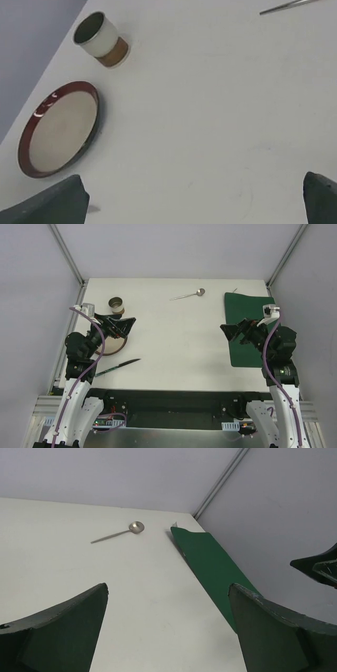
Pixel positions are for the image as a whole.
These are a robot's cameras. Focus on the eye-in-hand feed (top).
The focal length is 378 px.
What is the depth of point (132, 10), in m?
0.798
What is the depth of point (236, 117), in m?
0.528
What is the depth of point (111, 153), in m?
0.620
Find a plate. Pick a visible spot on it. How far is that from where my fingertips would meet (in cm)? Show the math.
Where the fingertips would meet: at (195, 182), depth: about 14.9 cm
Plate: at (61, 129), depth: about 71.1 cm
Ahead = object depth - fingertip depth = 71.1 - 14.9 = 56.2 cm
Right of the fingertips: about -25.9 cm
Down from the fingertips: about -3.4 cm
Total distance = sqrt(ahead^2 + right^2 + down^2) = sqrt(56.2^2 + (-25.9)^2 + (-3.4)^2) = 62.0 cm
